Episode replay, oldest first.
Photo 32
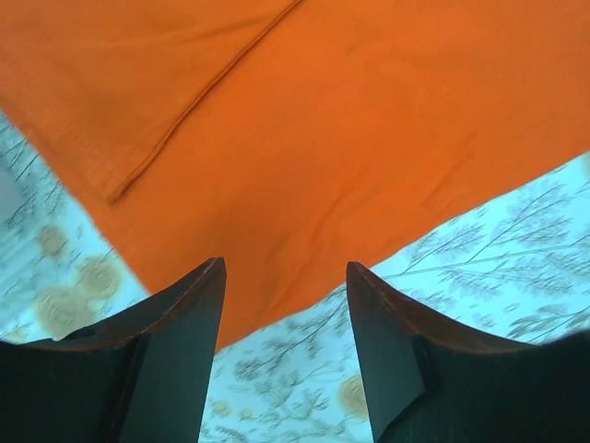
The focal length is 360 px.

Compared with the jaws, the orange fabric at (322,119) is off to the right.
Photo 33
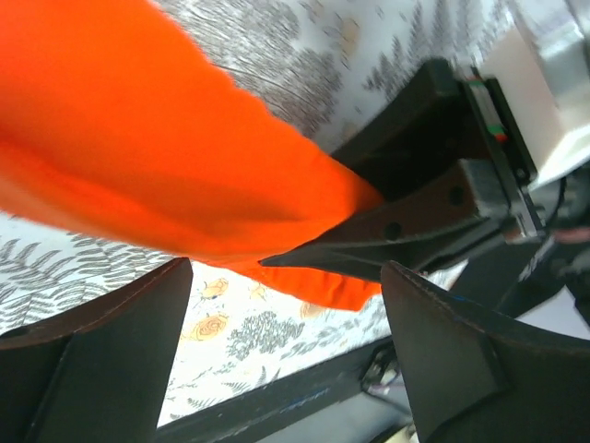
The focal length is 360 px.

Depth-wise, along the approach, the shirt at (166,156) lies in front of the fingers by 0.012 m.
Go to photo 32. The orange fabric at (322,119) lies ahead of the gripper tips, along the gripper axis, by 0.094 m.
